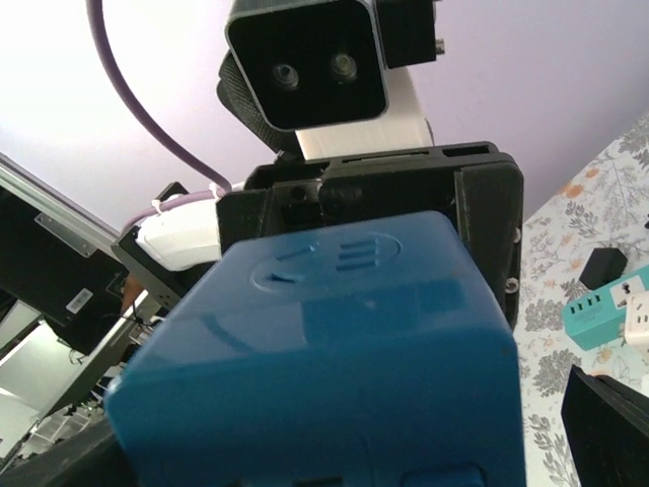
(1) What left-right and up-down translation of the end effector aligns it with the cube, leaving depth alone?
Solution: 0.8cm left; 3.5cm up.
